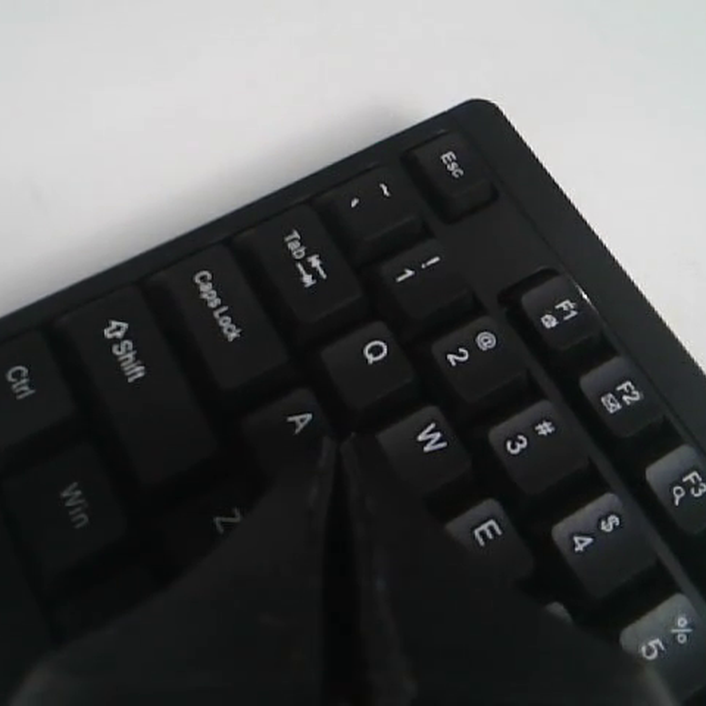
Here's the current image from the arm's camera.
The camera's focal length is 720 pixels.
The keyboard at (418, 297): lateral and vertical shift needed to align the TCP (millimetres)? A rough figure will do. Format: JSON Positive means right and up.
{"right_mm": 17, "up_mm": 29}
